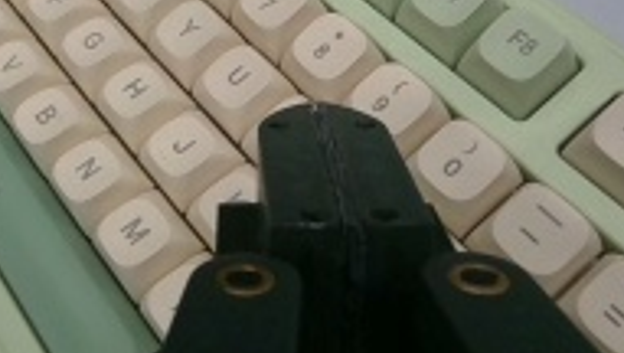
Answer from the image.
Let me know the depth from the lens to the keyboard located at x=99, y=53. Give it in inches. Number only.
6.4

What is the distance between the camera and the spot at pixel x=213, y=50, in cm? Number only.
16.1

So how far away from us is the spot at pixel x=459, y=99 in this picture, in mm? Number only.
151

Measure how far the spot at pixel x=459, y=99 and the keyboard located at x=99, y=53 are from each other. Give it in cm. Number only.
8.3

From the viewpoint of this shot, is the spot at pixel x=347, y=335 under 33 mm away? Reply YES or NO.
NO

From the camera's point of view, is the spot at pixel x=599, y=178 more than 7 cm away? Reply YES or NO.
YES

